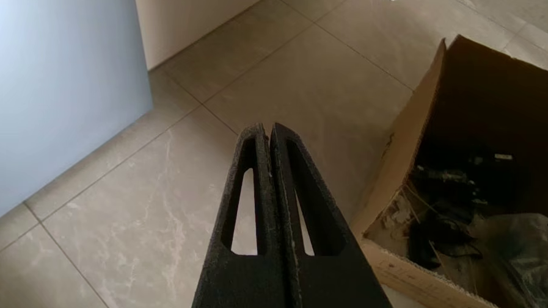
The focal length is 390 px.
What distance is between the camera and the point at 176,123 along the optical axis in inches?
49.47

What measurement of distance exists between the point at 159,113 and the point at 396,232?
81.4 cm

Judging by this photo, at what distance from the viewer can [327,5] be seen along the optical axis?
5.302ft

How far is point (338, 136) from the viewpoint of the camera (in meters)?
1.337

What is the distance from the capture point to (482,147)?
1.266m

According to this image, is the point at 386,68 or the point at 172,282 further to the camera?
the point at 386,68

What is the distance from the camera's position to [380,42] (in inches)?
61.91

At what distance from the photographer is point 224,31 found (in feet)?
4.825

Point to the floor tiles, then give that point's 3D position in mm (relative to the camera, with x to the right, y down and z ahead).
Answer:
(185, 183), at (-266, 86, 1164)

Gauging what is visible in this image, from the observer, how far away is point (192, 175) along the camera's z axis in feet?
3.875

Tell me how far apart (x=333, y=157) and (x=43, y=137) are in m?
0.843

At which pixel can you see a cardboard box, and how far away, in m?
(508,128), 1.186 m

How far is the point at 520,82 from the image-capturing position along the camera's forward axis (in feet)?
3.522

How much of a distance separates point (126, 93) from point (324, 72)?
71.1cm

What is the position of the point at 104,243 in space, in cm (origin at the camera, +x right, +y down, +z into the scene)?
(-46.2, 24.2, 104.3)

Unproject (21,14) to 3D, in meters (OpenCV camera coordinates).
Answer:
(-0.471, -0.261, 0.689)

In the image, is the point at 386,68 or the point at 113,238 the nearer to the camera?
the point at 113,238

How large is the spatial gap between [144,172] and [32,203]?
1.058 feet

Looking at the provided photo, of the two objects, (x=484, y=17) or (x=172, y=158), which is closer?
(x=172, y=158)
